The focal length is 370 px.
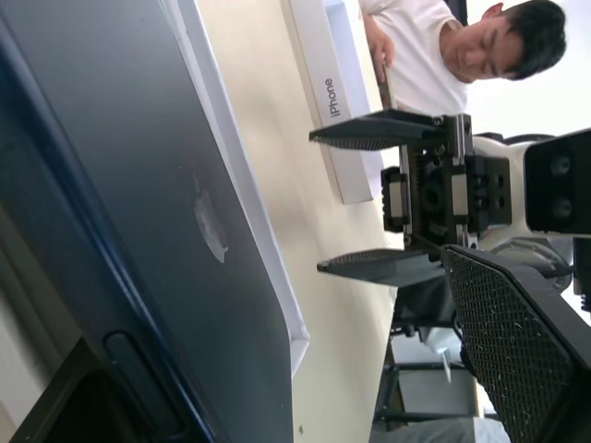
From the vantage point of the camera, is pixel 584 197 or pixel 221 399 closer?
pixel 221 399

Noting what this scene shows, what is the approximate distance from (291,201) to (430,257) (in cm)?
11.8

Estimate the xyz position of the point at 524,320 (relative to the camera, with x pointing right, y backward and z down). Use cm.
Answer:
(4.2, -6.5, 1.8)

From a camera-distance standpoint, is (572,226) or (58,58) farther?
(572,226)

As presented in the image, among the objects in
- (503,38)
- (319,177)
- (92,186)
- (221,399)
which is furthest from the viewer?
(503,38)

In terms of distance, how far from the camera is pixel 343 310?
1.044ft

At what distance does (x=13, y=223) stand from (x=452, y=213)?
168 mm

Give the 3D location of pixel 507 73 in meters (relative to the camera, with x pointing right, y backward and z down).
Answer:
(0.531, -0.899, -0.380)

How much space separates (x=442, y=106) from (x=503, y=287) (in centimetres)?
103.6

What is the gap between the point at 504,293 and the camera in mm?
72

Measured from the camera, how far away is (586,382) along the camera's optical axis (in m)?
0.05

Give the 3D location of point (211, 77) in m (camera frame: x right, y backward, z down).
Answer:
(-0.042, -0.178, -0.073)

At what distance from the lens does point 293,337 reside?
0.700 feet

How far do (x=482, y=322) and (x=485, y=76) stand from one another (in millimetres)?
1033

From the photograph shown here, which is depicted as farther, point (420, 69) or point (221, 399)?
point (420, 69)

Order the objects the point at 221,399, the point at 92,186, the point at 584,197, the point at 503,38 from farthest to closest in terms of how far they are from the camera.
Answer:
the point at 503,38, the point at 584,197, the point at 221,399, the point at 92,186

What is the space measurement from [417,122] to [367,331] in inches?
9.89

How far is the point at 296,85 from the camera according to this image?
32.8cm

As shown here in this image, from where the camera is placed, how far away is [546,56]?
0.87 m

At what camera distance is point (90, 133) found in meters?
0.05

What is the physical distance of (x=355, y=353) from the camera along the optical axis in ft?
1.07

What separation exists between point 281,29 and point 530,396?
331mm

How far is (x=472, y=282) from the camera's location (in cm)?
8.7
